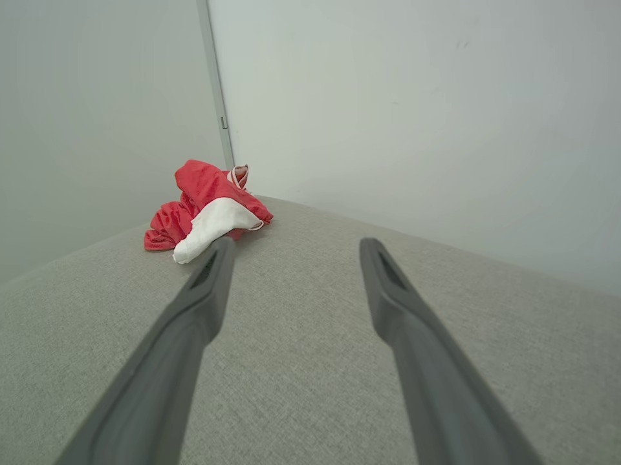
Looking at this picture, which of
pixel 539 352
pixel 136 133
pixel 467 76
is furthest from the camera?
pixel 136 133

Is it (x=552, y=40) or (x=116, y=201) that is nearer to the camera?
(x=552, y=40)

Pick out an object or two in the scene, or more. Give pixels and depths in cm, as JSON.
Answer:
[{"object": "garment", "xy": [206, 206], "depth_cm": 40.3}]

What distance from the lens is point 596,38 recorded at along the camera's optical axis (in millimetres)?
395

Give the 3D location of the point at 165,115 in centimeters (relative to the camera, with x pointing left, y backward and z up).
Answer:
(38.5, -81.4, 31.1)

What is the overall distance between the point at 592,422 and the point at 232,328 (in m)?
0.27

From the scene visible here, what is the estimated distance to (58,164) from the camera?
0.67 metres

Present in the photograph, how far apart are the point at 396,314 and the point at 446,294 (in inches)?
10.89

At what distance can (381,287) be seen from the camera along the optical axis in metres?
0.08

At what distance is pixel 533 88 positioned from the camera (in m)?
0.46

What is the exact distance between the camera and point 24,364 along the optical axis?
0.897ft

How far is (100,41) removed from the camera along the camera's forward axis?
66.2 centimetres

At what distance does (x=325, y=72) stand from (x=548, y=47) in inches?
15.32

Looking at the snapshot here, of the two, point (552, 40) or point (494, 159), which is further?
point (494, 159)

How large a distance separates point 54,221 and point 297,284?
688 millimetres

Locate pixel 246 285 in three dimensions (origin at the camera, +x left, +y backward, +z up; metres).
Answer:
(0.071, -0.345, -0.058)

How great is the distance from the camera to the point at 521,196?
514 mm

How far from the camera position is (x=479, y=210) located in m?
0.56
